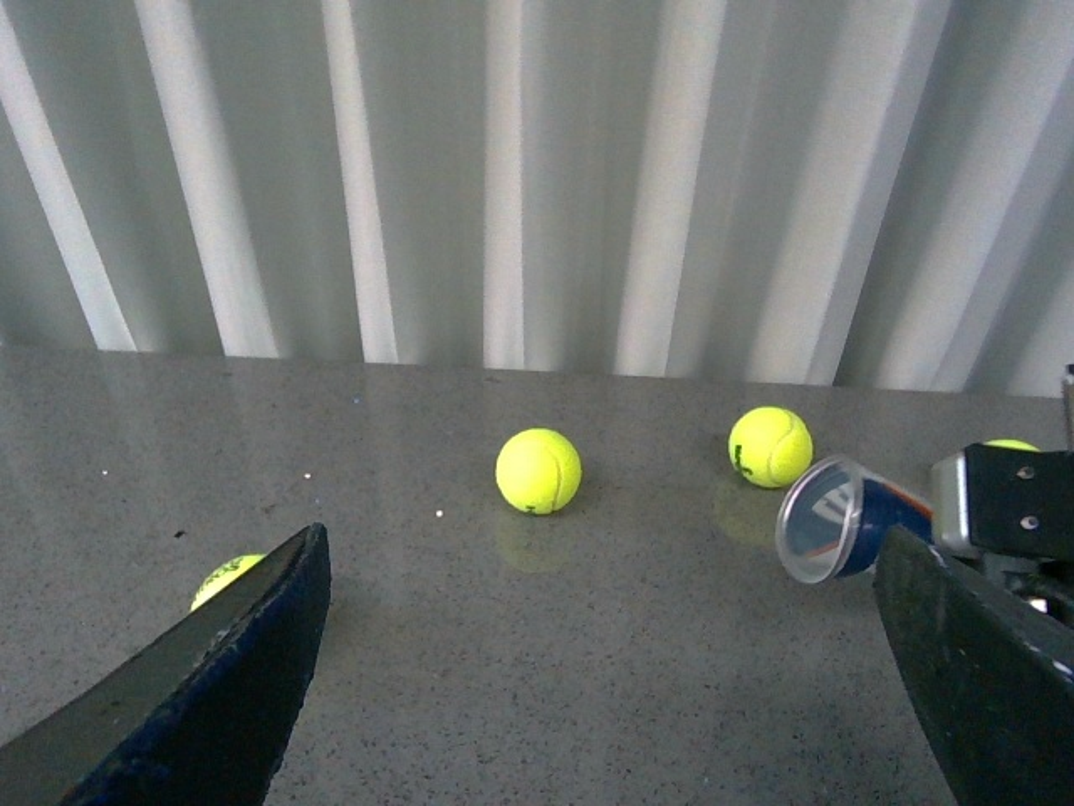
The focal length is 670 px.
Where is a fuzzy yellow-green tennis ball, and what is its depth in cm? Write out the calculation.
Location: (539, 465)
Edges: (508, 502), (567, 442)
Span in pixels = sqrt((567 - 508)^2 + (502 - 442)^2) = 84 px
True span ≈ 6.5 cm
Depth = focal length * true span / span in pixels = 670 * 6.5 / 84 = 51.8 cm
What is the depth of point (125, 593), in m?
0.445
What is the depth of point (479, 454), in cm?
60.5
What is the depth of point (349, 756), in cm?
35.8
